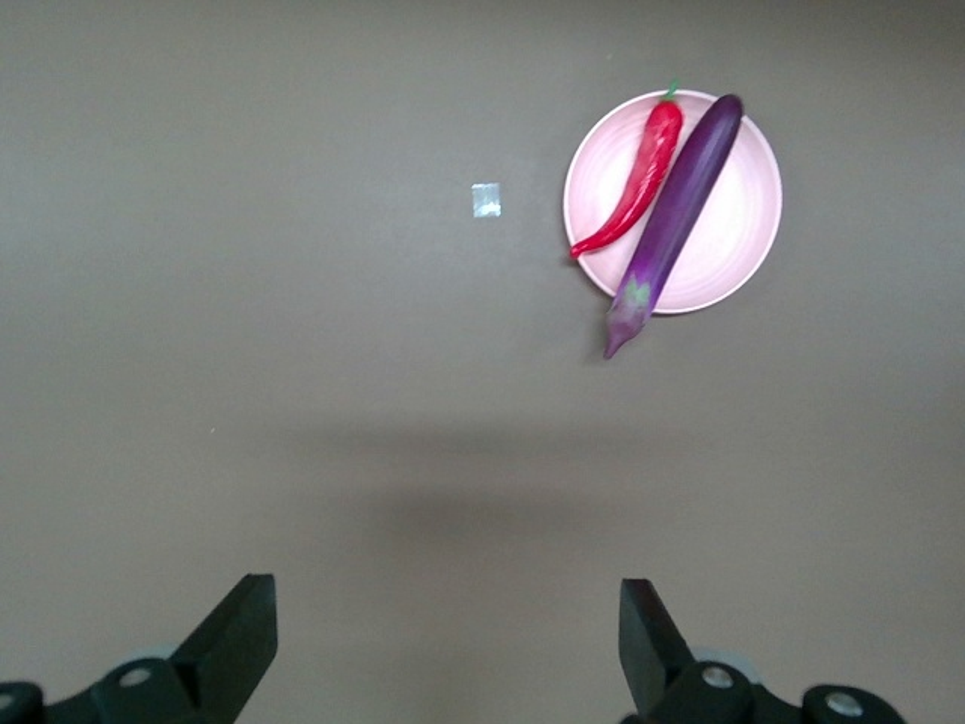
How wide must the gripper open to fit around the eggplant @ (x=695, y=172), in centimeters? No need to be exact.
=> 4 cm
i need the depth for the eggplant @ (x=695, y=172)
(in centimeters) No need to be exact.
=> 50 cm
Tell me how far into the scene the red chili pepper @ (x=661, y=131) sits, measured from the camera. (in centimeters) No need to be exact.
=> 51 cm
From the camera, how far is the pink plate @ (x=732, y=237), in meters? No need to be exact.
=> 0.54 m
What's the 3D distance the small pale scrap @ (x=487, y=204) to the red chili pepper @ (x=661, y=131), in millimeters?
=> 166 mm
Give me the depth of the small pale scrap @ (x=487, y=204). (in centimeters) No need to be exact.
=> 55 cm
